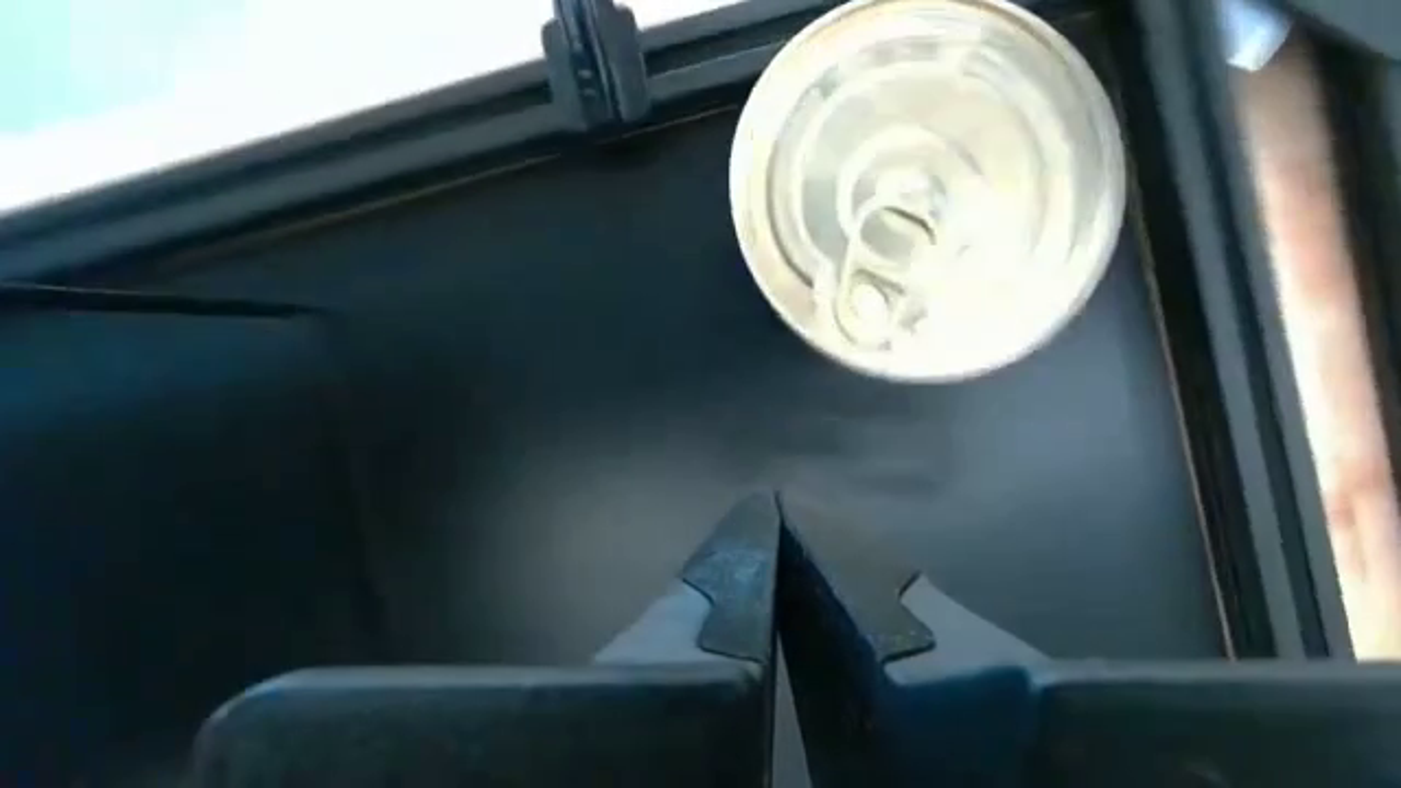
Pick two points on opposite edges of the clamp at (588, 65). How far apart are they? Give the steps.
True span ≈ 2.7 cm
Endpoints: (549, 71), (645, 58)
Span in pixels = √((645 - 549)² + (71 - 58)²) = 97 px
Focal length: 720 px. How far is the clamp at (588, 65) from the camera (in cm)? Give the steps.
Distance = focal length · true span / span in pixels = 720 · 2.7 / 97 = 20.0 cm
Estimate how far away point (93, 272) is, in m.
0.215
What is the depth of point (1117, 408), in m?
0.211
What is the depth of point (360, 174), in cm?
20.7
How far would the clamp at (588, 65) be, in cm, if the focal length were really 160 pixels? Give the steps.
Distance = focal length · true span / span in pixels = 160 · 2.7 / 97 = 4.5 cm
